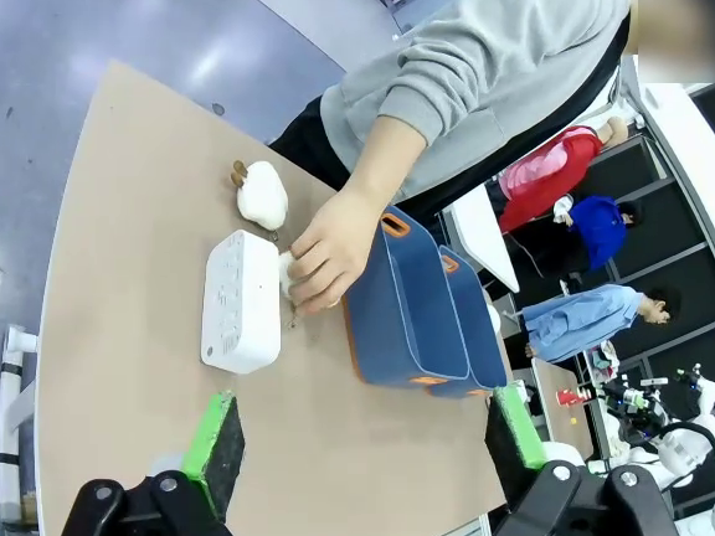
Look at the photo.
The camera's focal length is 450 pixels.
the spot at pixel (181, 364) camera range (meters): 0.396
sensor-to-spot at pixel (425, 250) distance (meters): 0.818
farther one between the spot at pixel (176, 67) and the spot at pixel (387, 345): spot at pixel (176, 67)
range to the spot at pixel (394, 138) (meters): 0.546
